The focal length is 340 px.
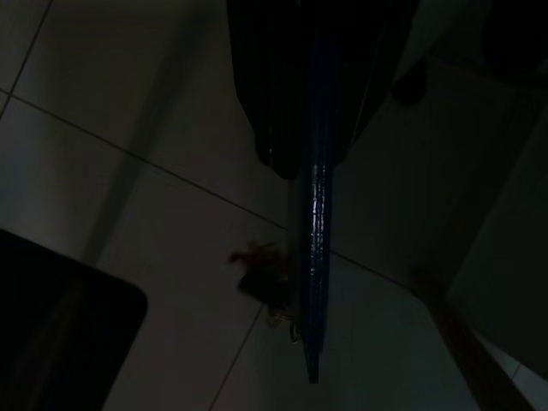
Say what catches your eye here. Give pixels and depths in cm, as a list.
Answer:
- thin dark blue strip [316, 257]: 7.5 cm

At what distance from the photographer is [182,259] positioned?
2.249ft

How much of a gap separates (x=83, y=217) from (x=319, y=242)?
2.296 ft

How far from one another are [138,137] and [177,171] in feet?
0.318

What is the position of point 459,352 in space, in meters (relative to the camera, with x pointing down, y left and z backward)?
(0.190, -0.250, -0.454)

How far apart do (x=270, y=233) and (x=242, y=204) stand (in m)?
0.080

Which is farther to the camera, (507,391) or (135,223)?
(135,223)

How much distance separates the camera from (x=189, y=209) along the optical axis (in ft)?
2.199

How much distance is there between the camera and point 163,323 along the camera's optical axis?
27.78 inches

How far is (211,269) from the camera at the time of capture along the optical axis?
69.2 centimetres

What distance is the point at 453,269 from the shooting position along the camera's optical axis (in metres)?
0.630

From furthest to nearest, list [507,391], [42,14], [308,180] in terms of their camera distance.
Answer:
1. [42,14]
2. [507,391]
3. [308,180]

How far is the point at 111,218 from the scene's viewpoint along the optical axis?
665mm

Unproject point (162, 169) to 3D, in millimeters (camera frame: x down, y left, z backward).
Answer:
(-81, 215, -656)

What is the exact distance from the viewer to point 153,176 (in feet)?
2.155

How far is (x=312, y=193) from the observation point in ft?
0.229

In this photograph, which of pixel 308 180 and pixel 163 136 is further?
pixel 163 136

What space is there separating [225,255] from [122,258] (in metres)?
0.206
